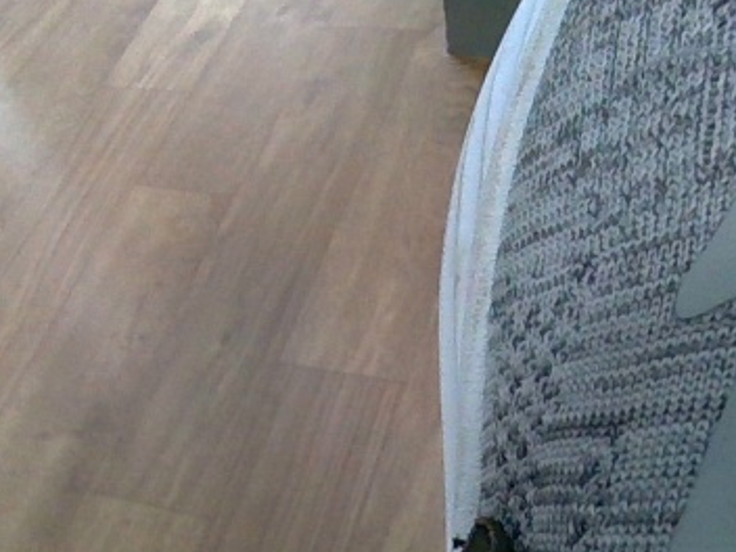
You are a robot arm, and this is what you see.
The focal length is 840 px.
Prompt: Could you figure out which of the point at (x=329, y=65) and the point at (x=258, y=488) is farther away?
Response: The farther one is the point at (x=329, y=65).

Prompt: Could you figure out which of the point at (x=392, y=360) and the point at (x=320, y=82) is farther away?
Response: The farther one is the point at (x=320, y=82).

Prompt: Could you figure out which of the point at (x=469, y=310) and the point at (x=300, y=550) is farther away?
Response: The farther one is the point at (x=300, y=550).

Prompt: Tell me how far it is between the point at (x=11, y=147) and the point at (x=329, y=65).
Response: About 33.9 centimeters.

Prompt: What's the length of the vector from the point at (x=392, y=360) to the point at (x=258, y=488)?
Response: 13.7 centimeters or so.

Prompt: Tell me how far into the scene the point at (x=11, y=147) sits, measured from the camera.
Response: About 91.0 centimeters from the camera.

